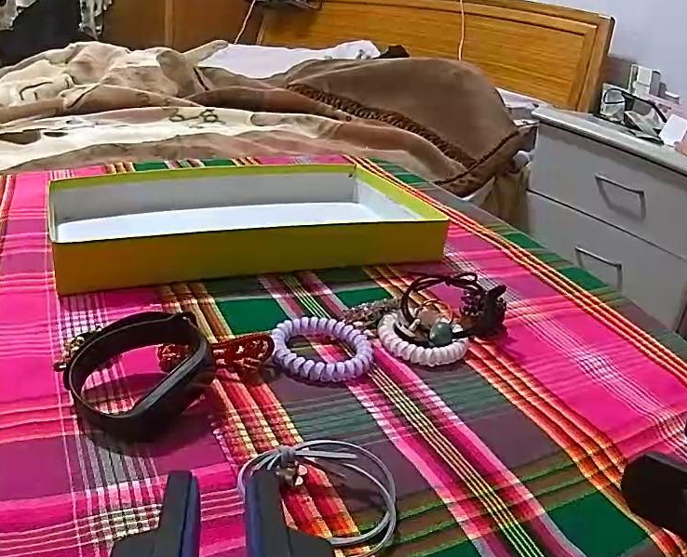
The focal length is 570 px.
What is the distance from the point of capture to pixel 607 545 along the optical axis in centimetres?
19.5

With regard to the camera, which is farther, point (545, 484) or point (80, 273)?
point (80, 273)

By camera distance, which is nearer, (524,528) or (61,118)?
(524,528)

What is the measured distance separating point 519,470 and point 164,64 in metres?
1.52

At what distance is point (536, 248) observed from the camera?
19.88 inches

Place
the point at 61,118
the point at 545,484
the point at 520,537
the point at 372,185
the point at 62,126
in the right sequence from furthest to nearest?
the point at 61,118 → the point at 62,126 → the point at 372,185 → the point at 545,484 → the point at 520,537

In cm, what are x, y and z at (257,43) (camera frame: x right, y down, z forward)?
(-32.6, -100.4, 226.6)

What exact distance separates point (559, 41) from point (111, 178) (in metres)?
1.31

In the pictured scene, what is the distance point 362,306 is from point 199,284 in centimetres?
10.2

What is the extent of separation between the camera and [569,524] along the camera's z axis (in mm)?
205

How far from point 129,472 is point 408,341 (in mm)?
169

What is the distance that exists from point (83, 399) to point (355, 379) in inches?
5.11

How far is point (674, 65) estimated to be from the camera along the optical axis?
1.19 metres

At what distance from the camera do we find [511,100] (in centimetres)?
126.3

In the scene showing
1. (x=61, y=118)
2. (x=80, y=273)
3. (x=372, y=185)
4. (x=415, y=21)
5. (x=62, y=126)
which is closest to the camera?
(x=80, y=273)

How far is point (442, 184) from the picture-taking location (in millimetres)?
997

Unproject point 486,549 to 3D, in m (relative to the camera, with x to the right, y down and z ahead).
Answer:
(0.056, 0.096, 0.189)

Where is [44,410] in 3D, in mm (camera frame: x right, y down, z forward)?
(-129, 57, 220)

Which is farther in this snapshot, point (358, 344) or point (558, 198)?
point (558, 198)

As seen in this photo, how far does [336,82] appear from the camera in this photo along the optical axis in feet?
4.07

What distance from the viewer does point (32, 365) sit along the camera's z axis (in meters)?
0.25

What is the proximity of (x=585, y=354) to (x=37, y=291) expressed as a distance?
345mm

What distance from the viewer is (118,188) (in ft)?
1.45
